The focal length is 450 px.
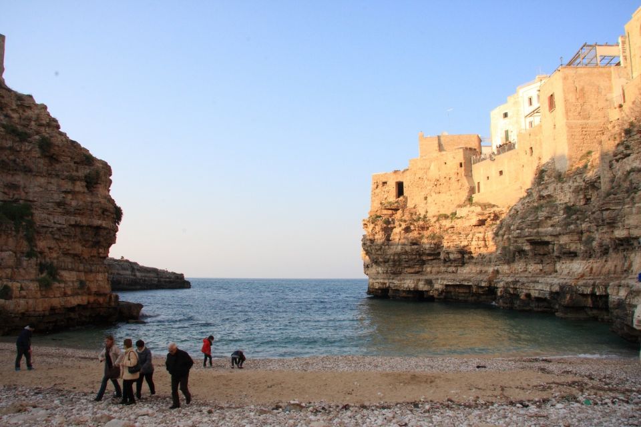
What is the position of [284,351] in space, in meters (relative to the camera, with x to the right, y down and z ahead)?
(-1.56, 5.95, 19.44)

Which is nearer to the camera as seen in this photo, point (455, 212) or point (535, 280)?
point (535, 280)

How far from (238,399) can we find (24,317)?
14.9m

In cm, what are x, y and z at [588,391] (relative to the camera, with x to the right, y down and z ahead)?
(594, 394, 1002)

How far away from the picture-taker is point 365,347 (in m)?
19.9

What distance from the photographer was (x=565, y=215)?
29203 mm

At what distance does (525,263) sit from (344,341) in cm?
1781

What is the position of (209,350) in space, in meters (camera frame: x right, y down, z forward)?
(-3.61, 4.48, 14.78)

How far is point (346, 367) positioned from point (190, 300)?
48751 mm

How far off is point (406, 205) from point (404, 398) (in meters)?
43.9

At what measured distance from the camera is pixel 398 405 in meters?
8.90

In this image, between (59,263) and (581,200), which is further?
(581,200)

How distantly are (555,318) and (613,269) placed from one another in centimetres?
532

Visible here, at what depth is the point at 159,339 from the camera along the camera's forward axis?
883 inches

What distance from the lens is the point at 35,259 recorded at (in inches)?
821

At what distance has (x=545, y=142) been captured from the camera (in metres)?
35.3

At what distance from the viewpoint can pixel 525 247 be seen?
32406 millimetres

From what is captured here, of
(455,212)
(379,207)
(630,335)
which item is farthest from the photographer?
(379,207)

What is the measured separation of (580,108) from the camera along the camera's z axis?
3225cm

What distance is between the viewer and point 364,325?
28.0 m

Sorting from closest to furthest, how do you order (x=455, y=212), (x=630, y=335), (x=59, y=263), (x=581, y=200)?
(x=630, y=335) < (x=59, y=263) < (x=581, y=200) < (x=455, y=212)

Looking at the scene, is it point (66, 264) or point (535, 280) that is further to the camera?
point (535, 280)

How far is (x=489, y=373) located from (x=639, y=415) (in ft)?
14.9
